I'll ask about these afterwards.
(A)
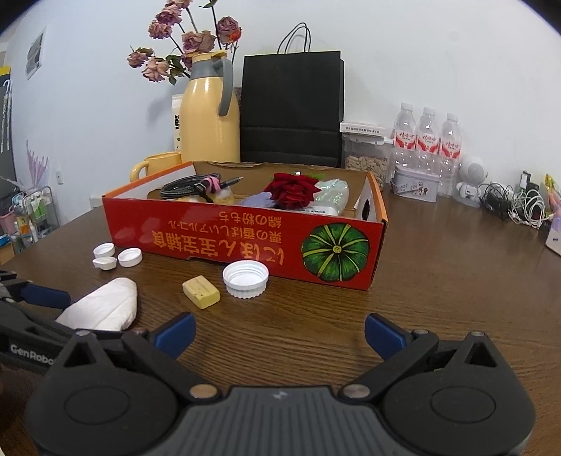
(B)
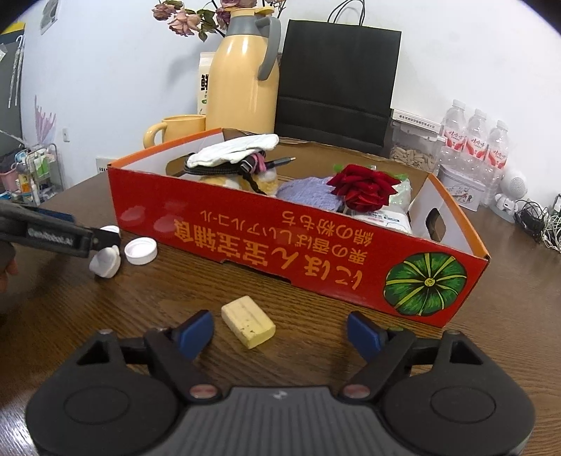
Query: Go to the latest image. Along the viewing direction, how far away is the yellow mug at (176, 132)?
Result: Depth: 43.8 cm.
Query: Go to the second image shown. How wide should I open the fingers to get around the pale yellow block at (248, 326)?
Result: I'd say 2.3 cm.
